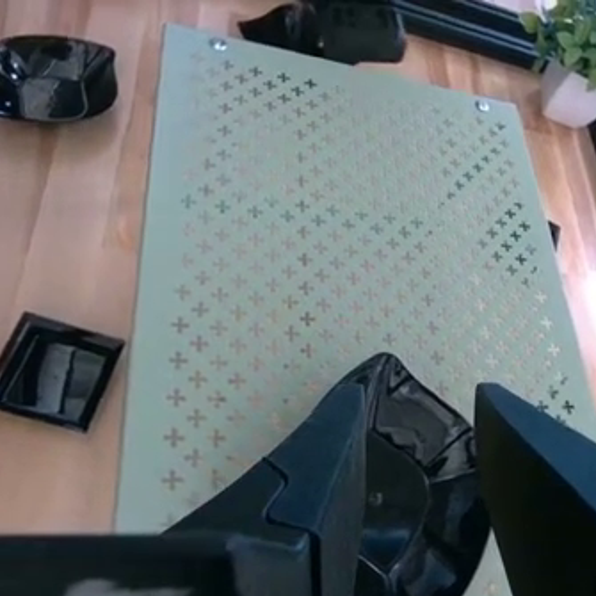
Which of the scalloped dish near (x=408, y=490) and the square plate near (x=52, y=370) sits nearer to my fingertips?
scalloped dish
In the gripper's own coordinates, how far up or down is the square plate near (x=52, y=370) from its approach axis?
down by 9.8 cm
